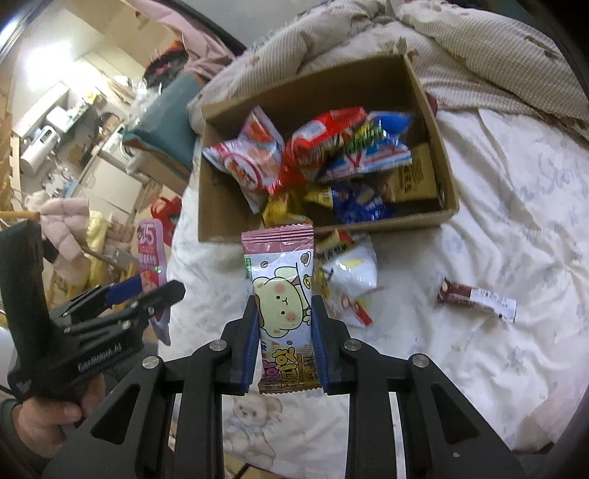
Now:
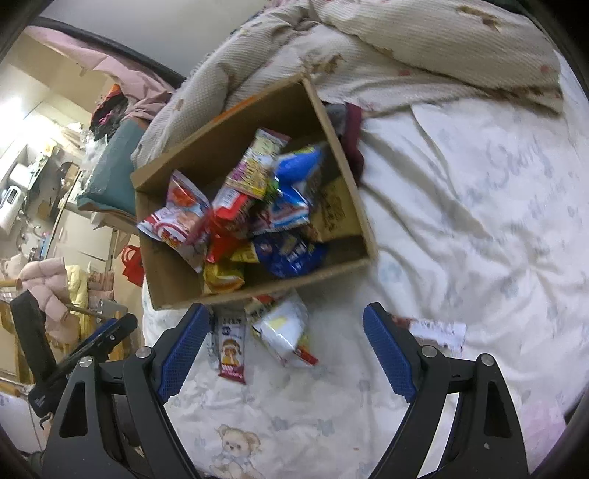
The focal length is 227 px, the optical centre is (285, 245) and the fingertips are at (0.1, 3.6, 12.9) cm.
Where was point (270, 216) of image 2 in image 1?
[360, 159]
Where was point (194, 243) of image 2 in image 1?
[261, 180]
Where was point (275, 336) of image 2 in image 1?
[351, 276]
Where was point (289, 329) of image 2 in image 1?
[367, 270]
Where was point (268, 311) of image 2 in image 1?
[341, 253]
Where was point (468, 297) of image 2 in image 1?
[519, 277]
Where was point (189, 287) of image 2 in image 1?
[239, 228]
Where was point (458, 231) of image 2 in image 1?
[512, 220]
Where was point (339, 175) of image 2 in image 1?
[426, 141]
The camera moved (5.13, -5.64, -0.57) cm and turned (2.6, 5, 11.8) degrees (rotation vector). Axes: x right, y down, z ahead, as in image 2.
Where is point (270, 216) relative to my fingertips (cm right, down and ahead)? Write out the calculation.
Match in image 1: (360, 159)
Lens distortion: too large to triangulate
Depth by eye ≈ 21.7 cm
Right of the camera = (x − centre x) × depth / focal length = (270 − 285) × 21.7 / 227 = -1.4 cm
Down from the camera = (y − centre y) × depth / focal length = (216 − 245) × 21.7 / 227 = -2.8 cm
From the fingertips = (right, down, depth) − fingertips = (-1.4, -2.8, 21.7) − (0.1, 3.6, 12.9) = (-1.5, -6.4, 8.8) cm
Would the fingertips close on that exact spot? no
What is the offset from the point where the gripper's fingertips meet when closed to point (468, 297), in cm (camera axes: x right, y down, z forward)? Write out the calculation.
Match in image 1: (519, 277)
Lens distortion: too large to triangulate
Depth by eye ≈ 15.2 cm
Right of the camera ≈ 16.7 cm
Down from the camera ≈ 4.8 cm
From the fingertips = (right, down, depth) − fingertips = (16.7, 4.8, 15.2) − (0.1, 3.6, 12.9) = (16.6, 1.2, 2.3) cm
Would the fingertips close on that exact spot? no
